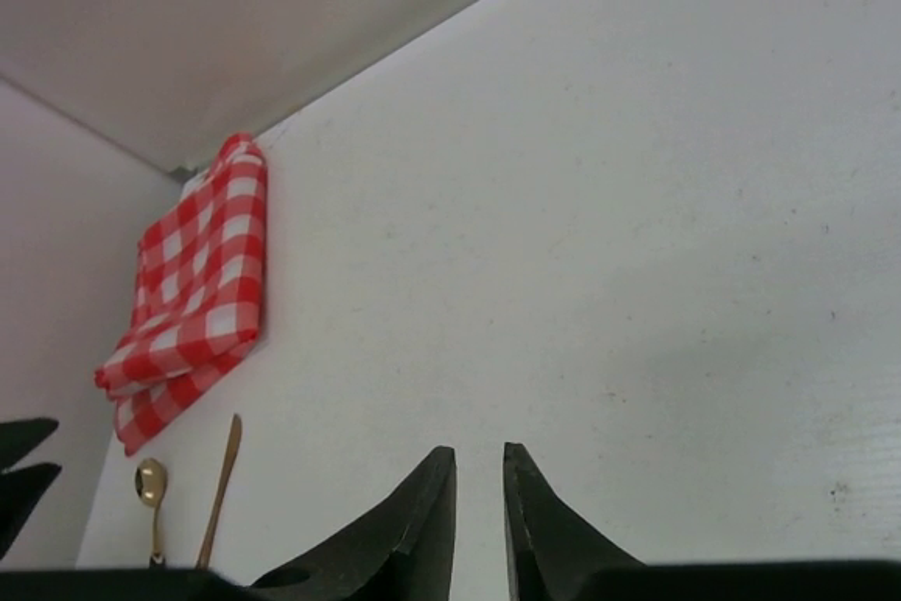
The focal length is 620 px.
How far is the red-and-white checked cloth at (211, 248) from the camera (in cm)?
66.2
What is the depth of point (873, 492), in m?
0.245
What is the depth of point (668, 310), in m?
0.324
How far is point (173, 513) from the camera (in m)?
0.556
